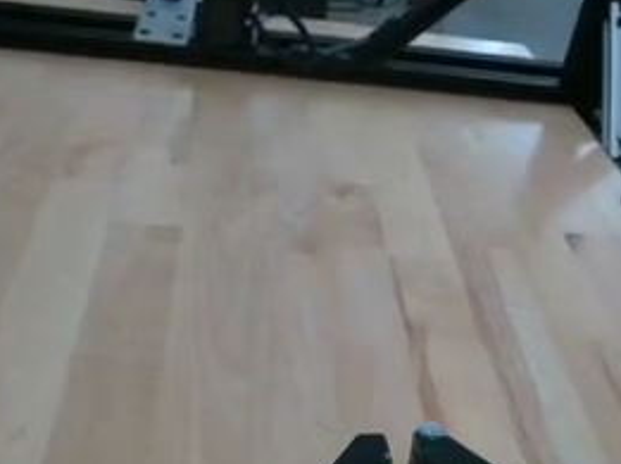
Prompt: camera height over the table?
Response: 290 mm

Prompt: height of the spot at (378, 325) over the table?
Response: 0 mm

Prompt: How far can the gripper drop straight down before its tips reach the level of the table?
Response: 208 mm

